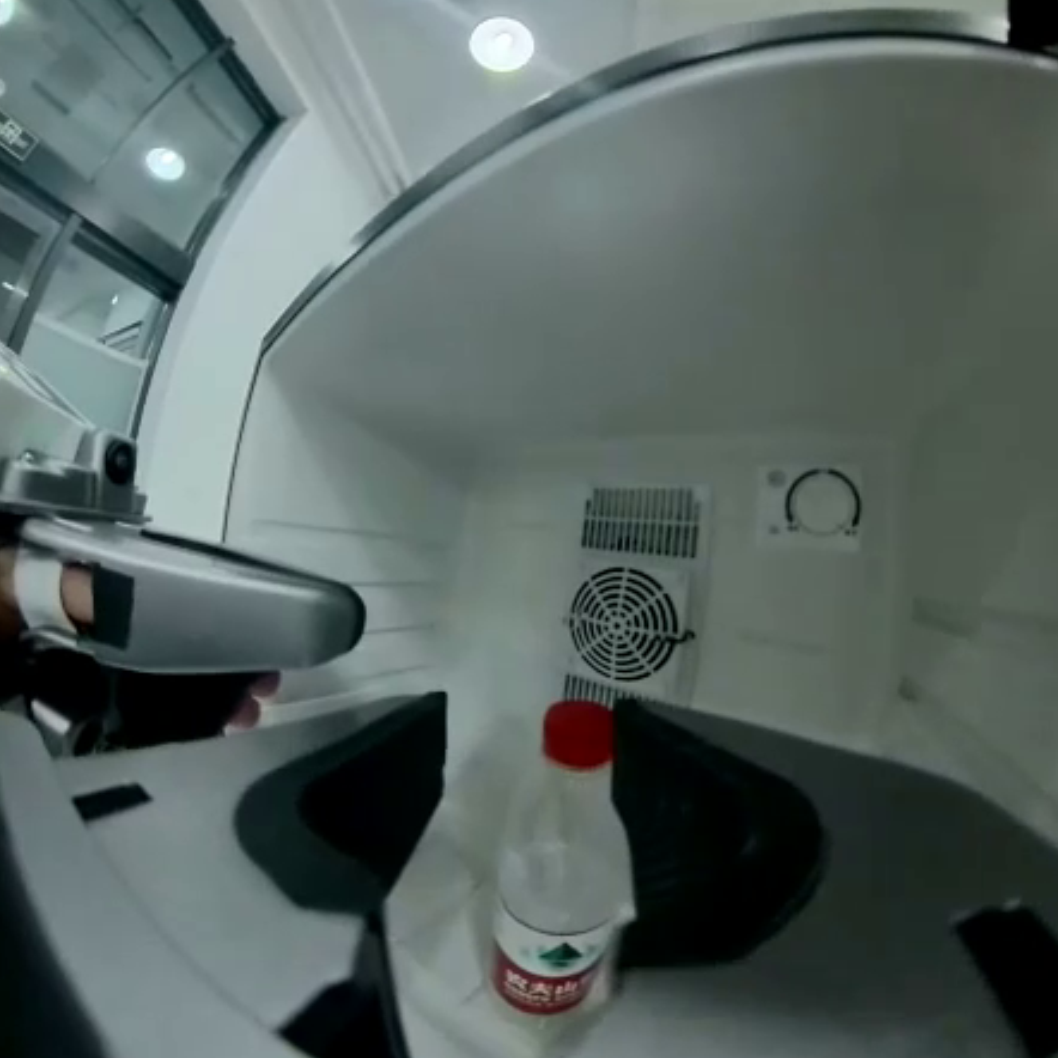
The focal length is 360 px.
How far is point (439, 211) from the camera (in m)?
0.09
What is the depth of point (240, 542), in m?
0.20
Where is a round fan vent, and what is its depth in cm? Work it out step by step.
Pixel: (625, 628)
Edge pixels: (584, 584), (665, 665)
Size in the image = √((665 − 584)² + (665 − 584)²) = 115 px
Physical size ≈ 8.2 cm
Distance from the camera = focal length × physical size / size in the image = 360 × 8.2 / 115 = 25.7 cm
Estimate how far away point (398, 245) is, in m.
0.10
